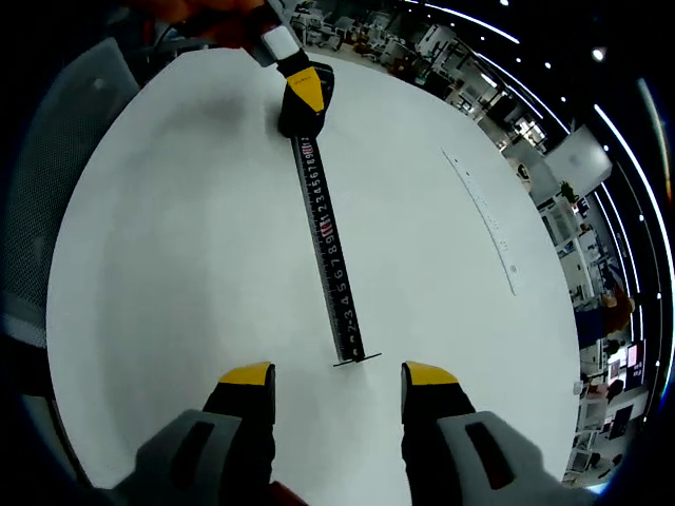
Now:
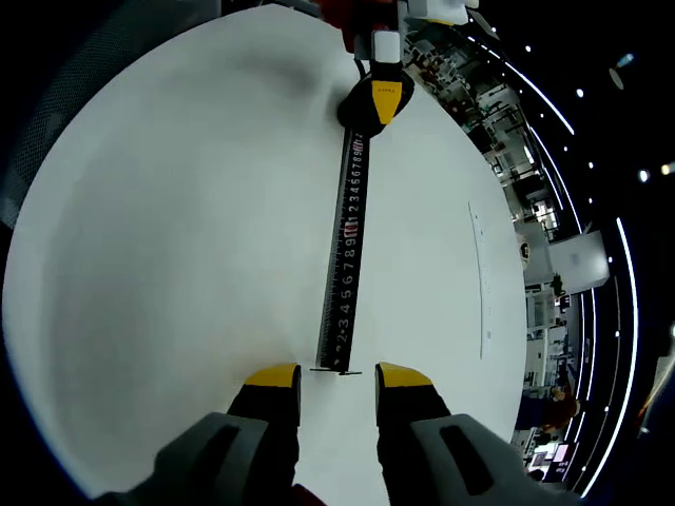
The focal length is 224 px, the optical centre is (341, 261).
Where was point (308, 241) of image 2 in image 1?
[291, 254]
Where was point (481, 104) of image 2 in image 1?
[423, 52]
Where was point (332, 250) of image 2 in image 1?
[317, 252]
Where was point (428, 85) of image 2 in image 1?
[367, 57]
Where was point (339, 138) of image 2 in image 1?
[288, 150]
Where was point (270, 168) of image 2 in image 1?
[234, 204]
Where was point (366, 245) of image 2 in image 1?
[348, 233]
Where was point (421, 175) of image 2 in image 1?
[382, 146]
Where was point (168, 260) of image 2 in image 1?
[180, 318]
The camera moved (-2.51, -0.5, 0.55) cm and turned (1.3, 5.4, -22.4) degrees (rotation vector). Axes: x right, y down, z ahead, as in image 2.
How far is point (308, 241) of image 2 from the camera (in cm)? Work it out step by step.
Match in image 1: (291, 254)
Lens distortion: small
With the camera's turn undone = (291, 254) rotated by (-1.3, -5.4, 22.4) degrees = (275, 236)
Shift in x = 275 - 308 = -33 px
Pixels from centre = 275 - 341 = -66 px
Depth = (focal length * move right - pixels from centre * move ahead) / shift = (224 * (-2.51) - (-66) * 0.55) / (-33) = (-562.24 - (-36.3)) / (-33) = -525.94 / (-33) = 15.9 cm
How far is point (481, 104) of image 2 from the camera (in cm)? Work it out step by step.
Match in image 1: (423, 52)
Lens distortion: too large to triangulate
Depth: about 332.2 cm
